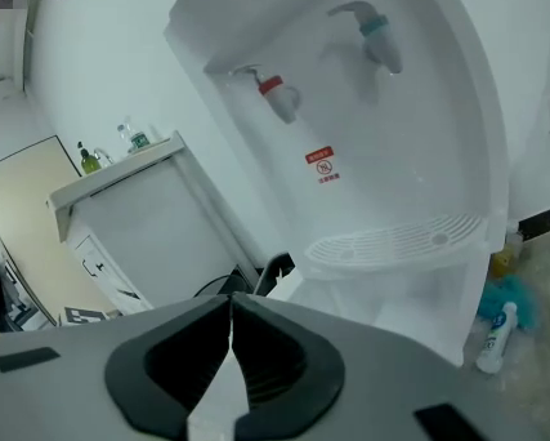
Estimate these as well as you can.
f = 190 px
distance camera the point at (277,323)
Measure in inches.
=> about 3.1 inches
Checking: how far is the point at (219,92) from my camera right now (inches)?
=> about 7.7 inches
camera to the dispenser at (361,112) distance pls
Measure in inches.
=> about 7.5 inches
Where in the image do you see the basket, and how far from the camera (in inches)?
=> The camera can't see the basket from here.
